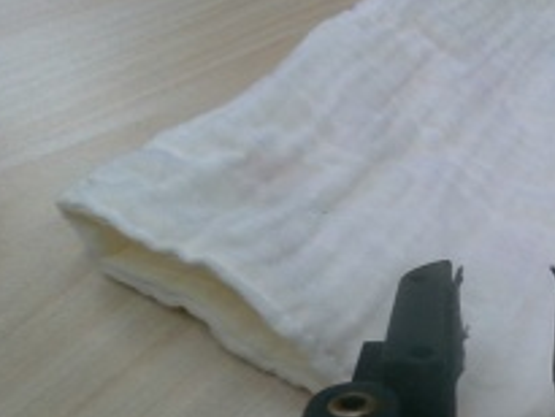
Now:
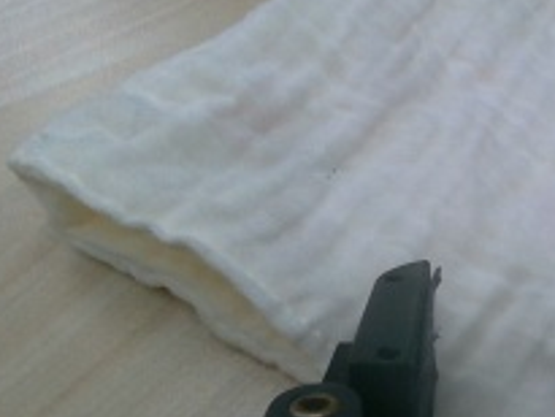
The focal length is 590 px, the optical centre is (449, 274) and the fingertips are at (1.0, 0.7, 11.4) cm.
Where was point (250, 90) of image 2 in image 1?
[257, 147]
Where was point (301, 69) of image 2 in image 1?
[299, 130]
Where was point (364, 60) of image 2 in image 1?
[351, 125]
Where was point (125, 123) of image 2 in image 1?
[156, 171]
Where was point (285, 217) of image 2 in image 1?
[285, 245]
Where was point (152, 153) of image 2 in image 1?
[178, 195]
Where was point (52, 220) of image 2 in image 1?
[87, 251]
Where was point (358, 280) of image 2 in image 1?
[345, 294]
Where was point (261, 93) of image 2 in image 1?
[266, 149]
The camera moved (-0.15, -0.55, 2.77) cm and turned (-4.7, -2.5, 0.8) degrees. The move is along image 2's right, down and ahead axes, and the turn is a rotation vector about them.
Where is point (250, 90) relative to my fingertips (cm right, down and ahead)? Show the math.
Same point in image 1: (257, 147)
Lens distortion: small
Without the rotation = (257, 147) rotated by (4.7, 2.5, -0.8) degrees = (279, 100)
Parallax in x = 279 - 250 = 29 px
Pixels from centre = 279 - 449 = -170 px
Depth = (focal length × move right - pixels from centre × move ahead) / parallax = (590 × (-0.15) - (-170) × 2.77) / 29 = (-88.5 - (-470.9)) / 29 = 382.4 / 29 = 13.2 cm
Right of the camera = (x - centre x) × depth / focal length = (250 - 449) × 13.2 / 590 = -4.5 cm
Down from the camera = (y - centre y) × depth / focal length = (90 - 274) × 13.2 / 590 = -4.1 cm
Offset = (right, down, depth) - fingertips = (-4.5, -4.1, 13.2) - (1.0, 0.7, 11.4) = (-5.5, -4.8, 1.8) cm
Would closing now pinch that exact spot? no
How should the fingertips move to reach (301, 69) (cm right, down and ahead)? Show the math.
Same point in image 1: (299, 130)
Lens distortion: small
Without the rotation = (299, 130) rotated by (4.7, 2.5, -0.8) degrees = (321, 81)
Parallax in x = 321 - 301 = 20 px
Pixels from centre = 321 - 449 = -128 px
Depth = (focal length × move right - pixels from centre × move ahead) / parallax = (590 × (-0.15) - (-128) × 2.77) / 20 = (-88.5 - (-354.56)) / 20 = 266.06 / 20 = 13.3 cm
Right of the camera = (x - centre x) × depth / focal length = (301 - 449) × 13.3 / 590 = -3.3 cm
Down from the camera = (y - centre y) × depth / focal length = (69 - 274) × 13.3 / 590 = -4.6 cm
Offset = (right, down, depth) - fingertips = (-3.3, -4.6, 13.3) - (1.0, 0.7, 11.4) = (-4.3, -5.3, 1.9) cm
Would closing now pinch that exact spot? no
